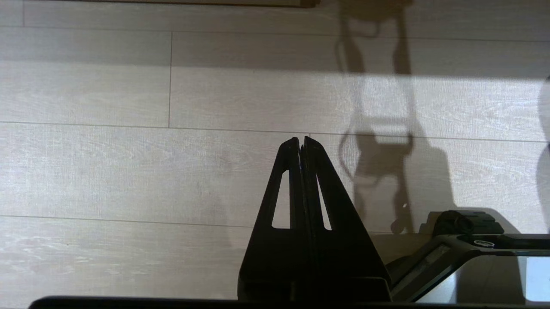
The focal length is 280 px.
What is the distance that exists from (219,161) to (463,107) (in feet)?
1.644

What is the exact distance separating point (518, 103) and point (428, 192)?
24.7 cm

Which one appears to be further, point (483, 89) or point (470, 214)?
point (483, 89)

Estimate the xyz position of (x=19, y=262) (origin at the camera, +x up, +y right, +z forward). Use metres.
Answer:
(-0.229, -0.555, 0.601)

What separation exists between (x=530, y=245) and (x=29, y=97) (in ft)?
2.931

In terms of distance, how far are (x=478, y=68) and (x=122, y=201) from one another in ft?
2.534

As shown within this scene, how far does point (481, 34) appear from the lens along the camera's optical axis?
1.799 ft

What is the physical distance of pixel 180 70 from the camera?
0.572 metres

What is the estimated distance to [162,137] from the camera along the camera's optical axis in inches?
22.75

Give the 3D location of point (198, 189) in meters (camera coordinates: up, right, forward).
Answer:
(-0.066, -0.160, 0.578)

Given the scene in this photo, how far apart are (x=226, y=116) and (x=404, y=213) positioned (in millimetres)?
412

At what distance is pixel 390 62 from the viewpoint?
55.7 cm

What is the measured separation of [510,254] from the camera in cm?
32.2

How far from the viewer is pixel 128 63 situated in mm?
574

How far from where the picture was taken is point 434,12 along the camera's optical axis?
1.803ft

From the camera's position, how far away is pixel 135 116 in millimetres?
578

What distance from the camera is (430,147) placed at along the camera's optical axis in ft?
1.840

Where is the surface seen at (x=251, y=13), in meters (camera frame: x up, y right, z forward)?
(0.291, -0.050, 0.562)

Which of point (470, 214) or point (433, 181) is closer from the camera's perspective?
point (470, 214)

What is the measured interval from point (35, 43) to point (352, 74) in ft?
2.158
